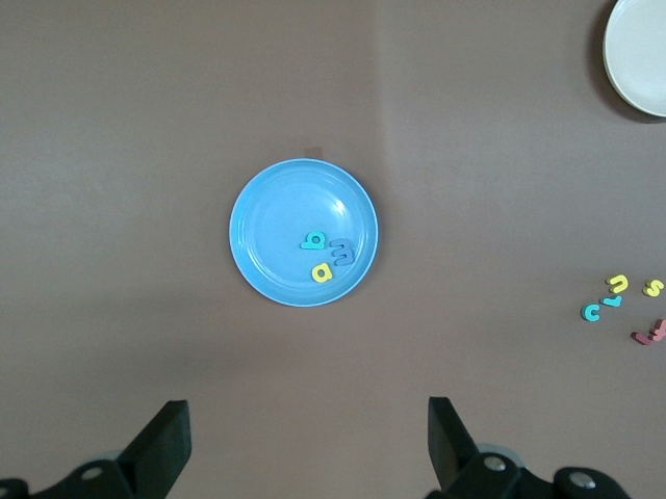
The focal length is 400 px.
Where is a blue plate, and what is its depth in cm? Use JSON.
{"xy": [302, 198], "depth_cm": 55.3}
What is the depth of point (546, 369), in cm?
59.3
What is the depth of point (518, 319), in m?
0.584
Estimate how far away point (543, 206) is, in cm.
57.1
